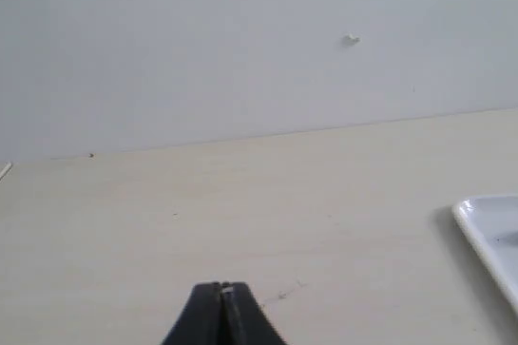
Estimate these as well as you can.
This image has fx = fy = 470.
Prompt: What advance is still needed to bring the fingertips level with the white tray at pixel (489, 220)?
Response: 30.0 centimetres

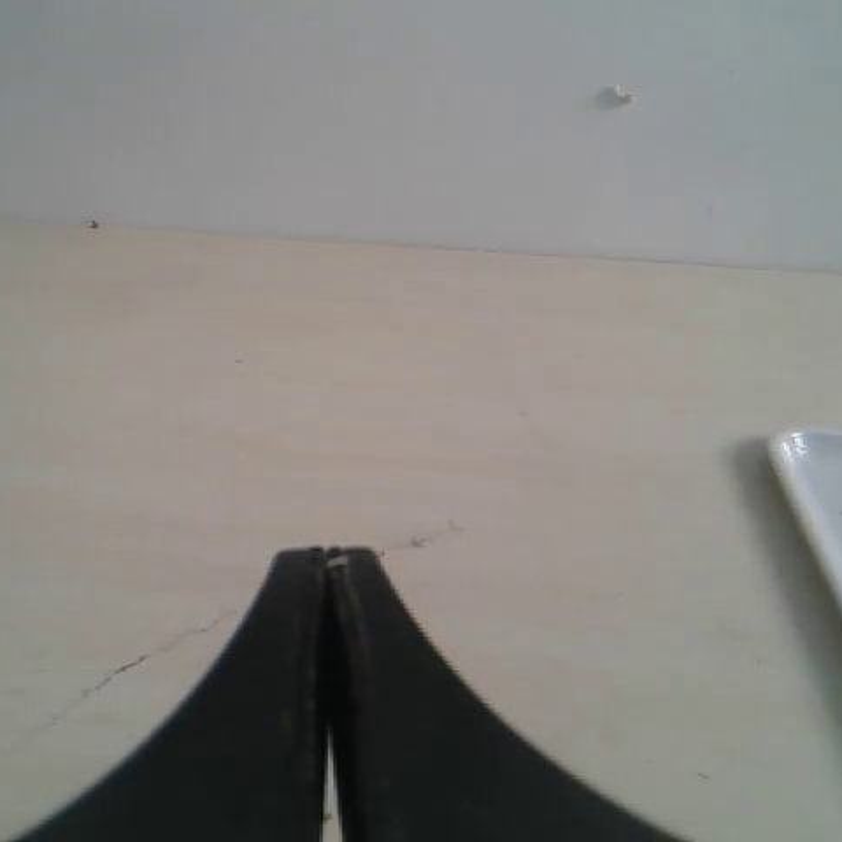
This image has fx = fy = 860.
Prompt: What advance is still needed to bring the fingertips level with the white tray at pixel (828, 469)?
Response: 30.1 centimetres

